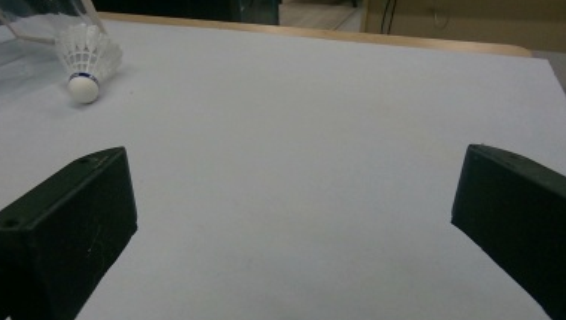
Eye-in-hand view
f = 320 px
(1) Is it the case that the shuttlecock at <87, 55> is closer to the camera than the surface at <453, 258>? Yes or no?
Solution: No.
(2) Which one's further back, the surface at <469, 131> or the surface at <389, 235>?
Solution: surface at <469, 131>
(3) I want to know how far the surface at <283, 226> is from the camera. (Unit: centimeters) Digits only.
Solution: 18.5
